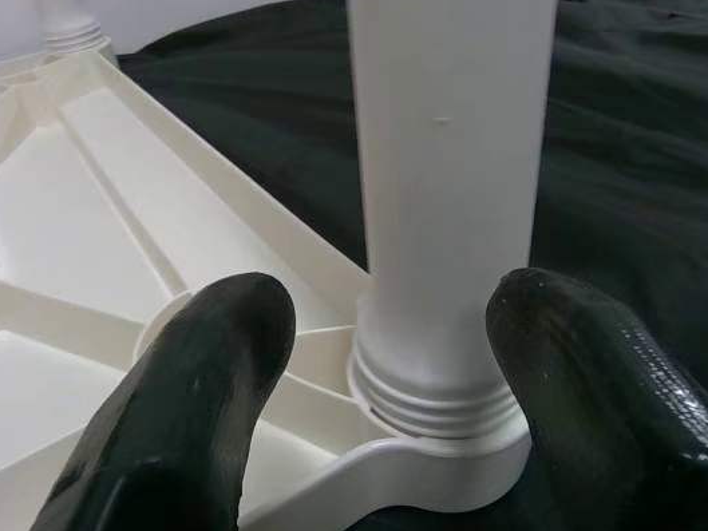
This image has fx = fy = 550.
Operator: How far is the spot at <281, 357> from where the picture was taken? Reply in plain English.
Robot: As far as I can tell, the spot at <281, 357> is 9.8 cm from the camera.
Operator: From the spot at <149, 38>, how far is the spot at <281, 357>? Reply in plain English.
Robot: A string stretched from the spot at <149, 38> to the spot at <281, 357> would measure 50.1 cm.
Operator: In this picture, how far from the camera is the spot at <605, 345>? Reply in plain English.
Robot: The range from the camera to the spot at <605, 345> is 6.8 cm.
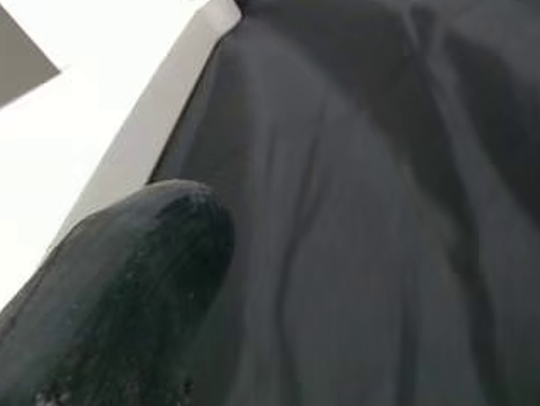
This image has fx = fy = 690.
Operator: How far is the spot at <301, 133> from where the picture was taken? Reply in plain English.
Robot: As far as I can tell, the spot at <301, 133> is 34.1 cm from the camera.
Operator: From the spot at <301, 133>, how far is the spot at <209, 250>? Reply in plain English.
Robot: A string stretched from the spot at <301, 133> to the spot at <209, 250> would measure 25.2 cm.
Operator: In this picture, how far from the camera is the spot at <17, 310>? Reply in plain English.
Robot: The range from the camera to the spot at <17, 310> is 7.1 cm.
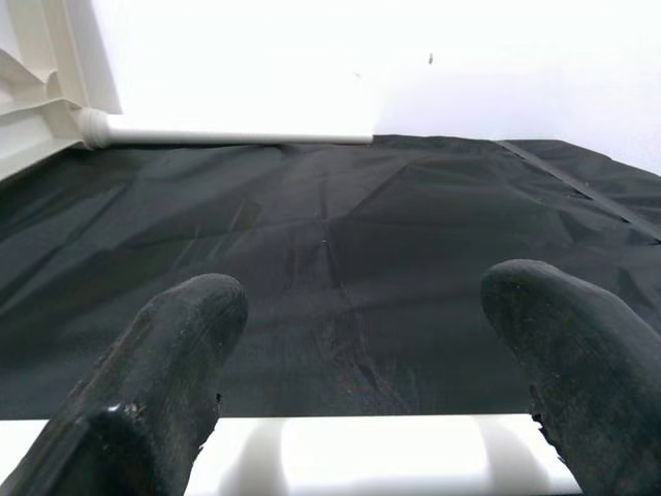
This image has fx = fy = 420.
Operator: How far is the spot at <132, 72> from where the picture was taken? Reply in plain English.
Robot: As far as I can tell, the spot at <132, 72> is 52.3 cm from the camera.
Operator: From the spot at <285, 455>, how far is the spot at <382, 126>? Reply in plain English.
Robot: A string stretched from the spot at <285, 455> to the spot at <382, 126> would measure 48.1 cm.
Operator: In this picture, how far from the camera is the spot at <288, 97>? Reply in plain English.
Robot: The range from the camera to the spot at <288, 97> is 53.7 cm.
